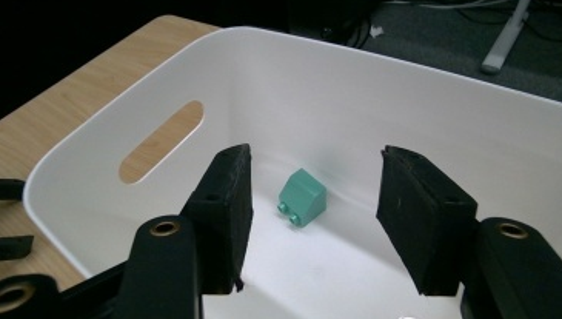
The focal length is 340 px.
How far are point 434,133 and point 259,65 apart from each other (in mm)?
138

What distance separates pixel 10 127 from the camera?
1.524 ft

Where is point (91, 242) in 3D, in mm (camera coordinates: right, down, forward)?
(-105, 46, 187)

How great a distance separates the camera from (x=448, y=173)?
0.733 ft

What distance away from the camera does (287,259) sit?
28.0cm

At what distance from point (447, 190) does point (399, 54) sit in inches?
62.74

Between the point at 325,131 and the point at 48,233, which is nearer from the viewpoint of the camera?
the point at 48,233

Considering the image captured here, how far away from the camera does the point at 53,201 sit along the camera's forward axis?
0.18 meters

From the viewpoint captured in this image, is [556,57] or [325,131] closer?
[325,131]

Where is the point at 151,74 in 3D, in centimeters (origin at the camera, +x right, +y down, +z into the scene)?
(-8.5, -5.6, 22.3)

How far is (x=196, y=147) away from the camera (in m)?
0.28

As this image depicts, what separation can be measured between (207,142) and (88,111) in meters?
0.27

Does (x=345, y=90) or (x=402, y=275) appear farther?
(x=402, y=275)

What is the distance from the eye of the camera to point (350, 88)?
22.8 centimetres

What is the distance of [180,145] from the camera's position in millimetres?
264

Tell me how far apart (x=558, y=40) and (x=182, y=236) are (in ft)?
6.21

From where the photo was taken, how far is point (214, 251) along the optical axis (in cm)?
7.7

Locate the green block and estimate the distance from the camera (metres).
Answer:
[302,198], 0.284 metres
